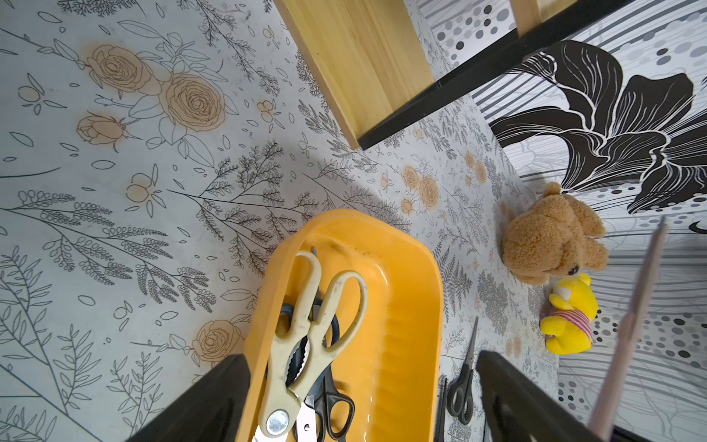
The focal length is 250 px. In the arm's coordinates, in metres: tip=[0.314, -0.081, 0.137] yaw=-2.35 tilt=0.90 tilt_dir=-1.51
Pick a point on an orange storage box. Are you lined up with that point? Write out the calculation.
Orange storage box: pixel (386, 367)
Spot straight below the gripper: (251, 314)
Error right in the image ≈ 0.131 m
Error up in the image ≈ -0.060 m
Image right, in the arm's axes = (cos(yaw), sin(yaw)) = (cos(-2.35), sin(-2.35)) = (-0.703, -0.711)
Image up, in the arm's axes = (-sin(yaw), cos(yaw)) = (0.711, -0.703)
Move = error right * image right + error up * image up = 0.131 * (-0.703, -0.711) + (-0.060) * (0.711, -0.703) = (-0.135, -0.051) m
New position = tip + move = (0.314, -0.081) + (-0.135, -0.051) = (0.179, -0.132) m
Length of the move = sqrt((-0.135)^2 + (-0.051)^2) = 0.144 m
Lined up (within 0.02 m)? 0.144 >= 0.02, so no
